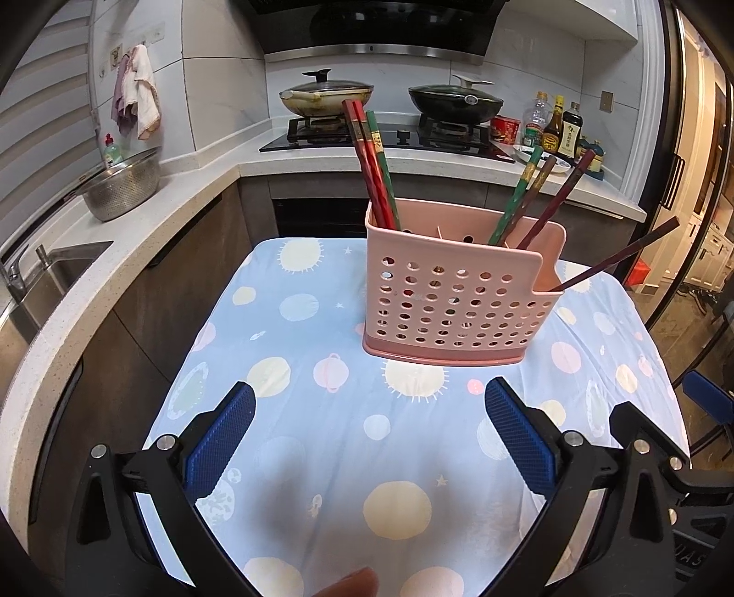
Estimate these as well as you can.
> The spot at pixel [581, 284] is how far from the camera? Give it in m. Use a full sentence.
The distance from the camera to the spot at pixel [581, 284] is 0.374 meters.
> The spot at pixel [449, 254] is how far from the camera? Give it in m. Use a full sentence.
The distance from the camera to the spot at pixel [449, 254] is 0.192 meters.
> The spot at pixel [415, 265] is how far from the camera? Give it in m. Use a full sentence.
The distance from the camera to the spot at pixel [415, 265] is 0.208 meters.
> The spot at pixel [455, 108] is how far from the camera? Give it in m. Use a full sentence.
The distance from the camera to the spot at pixel [455, 108] is 0.668 meters.
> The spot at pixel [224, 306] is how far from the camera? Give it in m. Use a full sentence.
The distance from the camera to the spot at pixel [224, 306] is 0.334 meters.
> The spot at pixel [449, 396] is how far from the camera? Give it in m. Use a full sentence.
The distance from the camera to the spot at pixel [449, 396] is 0.253 meters.
